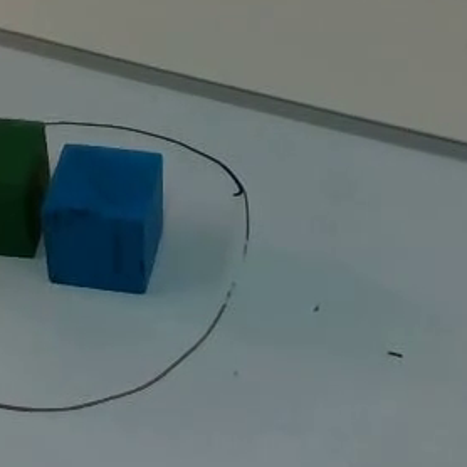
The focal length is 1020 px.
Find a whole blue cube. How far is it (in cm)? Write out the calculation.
Position in the image: (104, 190)
Edge pixels: (94, 288), (110, 148)
Size in pixels = sqrt((110 - 94)**2 + (288 - 148)**2) = 141 px
True size ~ 6.8 cm
Depth = focal length * true size / size in pixels = 1020 * 6.8 / 141 = 49.2 cm
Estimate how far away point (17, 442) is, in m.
0.44
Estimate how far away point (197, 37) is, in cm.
65.9
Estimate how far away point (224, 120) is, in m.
0.59
